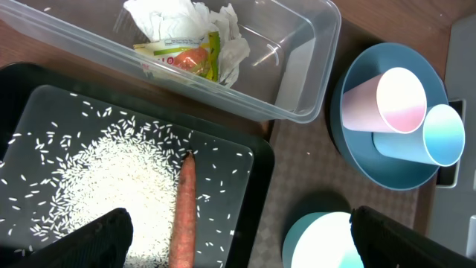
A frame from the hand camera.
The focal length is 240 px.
After rotating the image 180 degrees, would the pink cup at (400,97) be shown lower than the light-blue cup at (432,146)?
Options: no | yes
yes
Starting at the middle of the photo, does the path to the pink cup at (400,97) head towards or away from the right border?
Options: away from | towards
towards
If you tore the picture into two strips with a vertical tear separating the carrot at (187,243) from the pink cup at (400,97), which strip would the pink cup at (400,97) be on, the left or right strip?
Options: left | right
right
Would you be wrong to say the light-blue cup at (432,146) is in neither the centre nor the right of the picture?
Options: no | yes
yes
On which side of the carrot, left or right as the camera sees it, should a brace go so it doesn't tip when the gripper pulls it sideways?
Options: left | right
right
